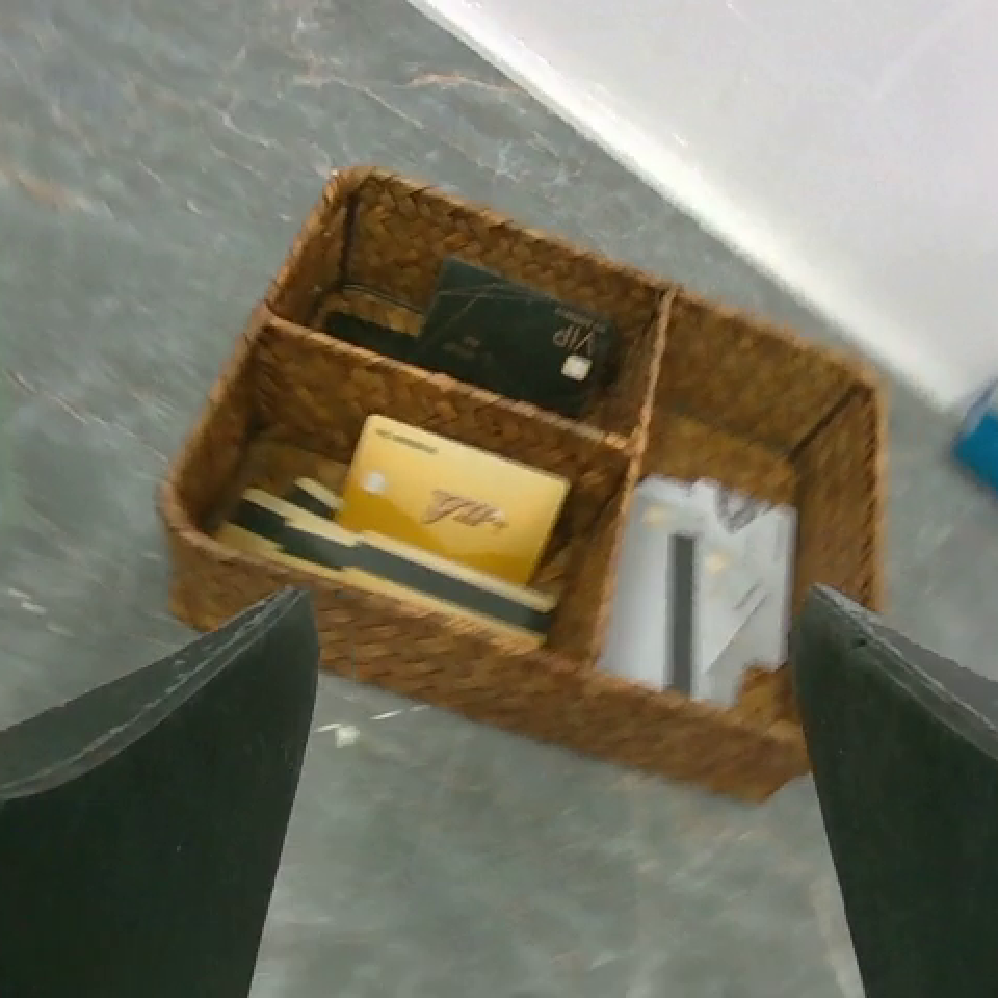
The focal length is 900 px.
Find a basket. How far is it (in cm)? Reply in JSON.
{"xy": [734, 406], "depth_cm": 45.6}
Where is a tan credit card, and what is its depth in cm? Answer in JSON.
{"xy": [435, 493], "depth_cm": 37.0}
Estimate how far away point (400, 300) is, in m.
0.44
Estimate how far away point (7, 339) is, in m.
0.38
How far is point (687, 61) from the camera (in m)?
0.52
